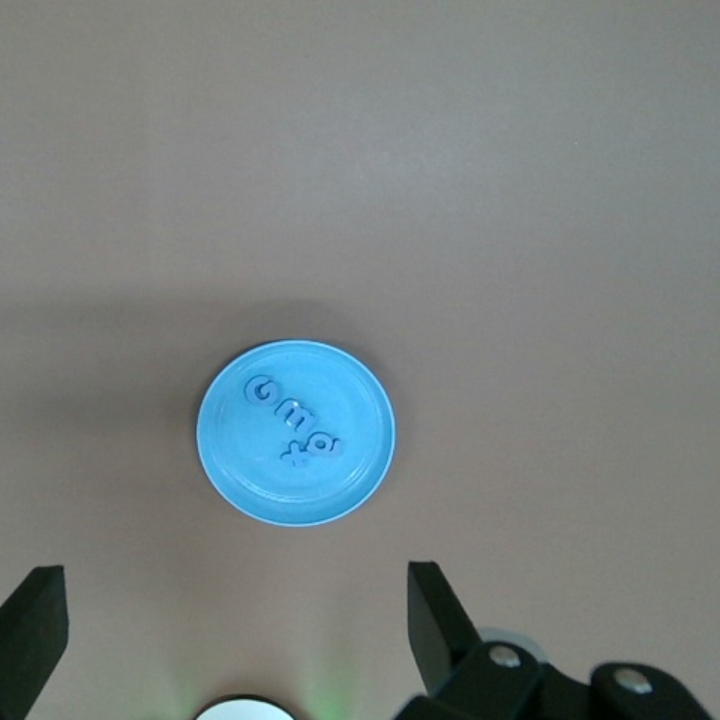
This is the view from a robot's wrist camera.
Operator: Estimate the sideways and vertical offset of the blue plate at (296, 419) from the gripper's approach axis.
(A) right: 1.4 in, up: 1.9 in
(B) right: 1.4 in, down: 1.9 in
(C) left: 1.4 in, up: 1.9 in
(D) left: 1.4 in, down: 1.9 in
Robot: B
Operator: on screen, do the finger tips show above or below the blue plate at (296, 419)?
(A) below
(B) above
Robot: A
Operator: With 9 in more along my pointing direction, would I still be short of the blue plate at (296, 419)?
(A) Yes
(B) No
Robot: A
